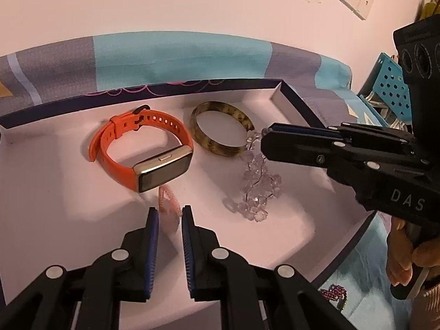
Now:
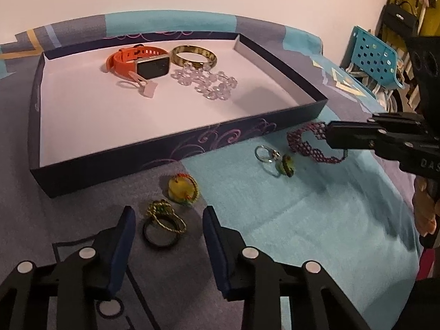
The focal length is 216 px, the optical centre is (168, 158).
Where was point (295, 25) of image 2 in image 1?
[330, 54]
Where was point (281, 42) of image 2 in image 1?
[313, 76]
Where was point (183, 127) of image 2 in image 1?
hidden
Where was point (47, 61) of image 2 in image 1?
[4, 131]
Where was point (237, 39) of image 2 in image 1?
[277, 88]
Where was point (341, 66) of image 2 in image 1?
[361, 93]
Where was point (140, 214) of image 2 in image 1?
out of view
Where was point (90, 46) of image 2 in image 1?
[66, 105]
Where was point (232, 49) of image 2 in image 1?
[268, 100]
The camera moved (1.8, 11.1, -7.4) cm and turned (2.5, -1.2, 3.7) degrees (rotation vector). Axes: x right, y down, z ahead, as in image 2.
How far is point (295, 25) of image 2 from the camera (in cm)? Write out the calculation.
Match in image 1: (330, 54)
Lens distortion: too large to triangulate
Depth by eye ≈ 42.4 cm
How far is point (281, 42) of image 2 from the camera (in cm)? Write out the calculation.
Match in image 1: (313, 76)
Lens distortion: too large to triangulate
Depth by eye ≈ 42.7 cm
